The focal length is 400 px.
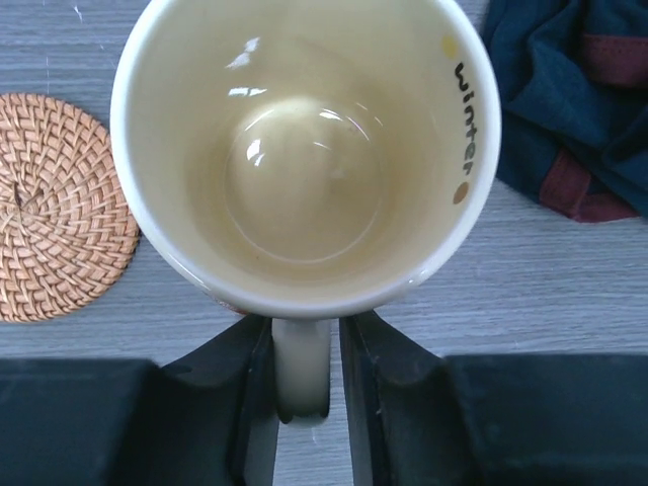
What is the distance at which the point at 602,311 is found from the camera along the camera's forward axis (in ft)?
0.655

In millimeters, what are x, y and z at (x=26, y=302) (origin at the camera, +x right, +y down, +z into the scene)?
(-128, 24, 173)

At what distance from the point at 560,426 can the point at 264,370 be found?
0.069 metres

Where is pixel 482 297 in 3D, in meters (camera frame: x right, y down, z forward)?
(0.080, 0.024, 0.195)

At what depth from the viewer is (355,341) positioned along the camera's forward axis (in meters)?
0.093

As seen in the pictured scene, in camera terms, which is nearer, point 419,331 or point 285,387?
point 285,387

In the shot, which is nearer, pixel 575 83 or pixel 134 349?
pixel 575 83

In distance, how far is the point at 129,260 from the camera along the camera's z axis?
0.178 m

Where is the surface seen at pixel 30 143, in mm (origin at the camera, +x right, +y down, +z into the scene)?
(-126, -46, 173)

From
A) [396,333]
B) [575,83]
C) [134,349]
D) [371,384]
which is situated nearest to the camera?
[371,384]

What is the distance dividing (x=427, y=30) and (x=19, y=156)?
0.177 m

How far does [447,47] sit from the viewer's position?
0.085 meters

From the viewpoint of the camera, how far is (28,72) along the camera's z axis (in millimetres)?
177

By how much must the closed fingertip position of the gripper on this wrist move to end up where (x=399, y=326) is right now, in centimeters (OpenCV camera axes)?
(4.1, 2.0, 4.2)

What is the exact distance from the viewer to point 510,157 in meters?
0.182

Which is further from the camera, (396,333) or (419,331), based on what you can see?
(419,331)

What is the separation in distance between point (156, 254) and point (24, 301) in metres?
0.059

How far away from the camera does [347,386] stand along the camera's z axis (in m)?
0.119

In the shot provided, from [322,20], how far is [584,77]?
12.6cm

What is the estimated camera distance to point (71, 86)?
179 millimetres

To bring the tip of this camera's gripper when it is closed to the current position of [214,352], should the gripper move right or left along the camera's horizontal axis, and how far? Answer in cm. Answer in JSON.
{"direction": "left", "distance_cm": 2.0}

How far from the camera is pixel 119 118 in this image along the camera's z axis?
0.255 feet

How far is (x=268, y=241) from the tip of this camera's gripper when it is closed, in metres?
0.027

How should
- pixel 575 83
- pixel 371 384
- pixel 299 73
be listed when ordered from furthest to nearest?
pixel 575 83, pixel 299 73, pixel 371 384

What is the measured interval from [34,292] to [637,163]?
24.9 cm

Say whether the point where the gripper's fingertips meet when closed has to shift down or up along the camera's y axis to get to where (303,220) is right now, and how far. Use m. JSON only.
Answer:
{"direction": "up", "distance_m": 0.028}

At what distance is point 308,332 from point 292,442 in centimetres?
10.9
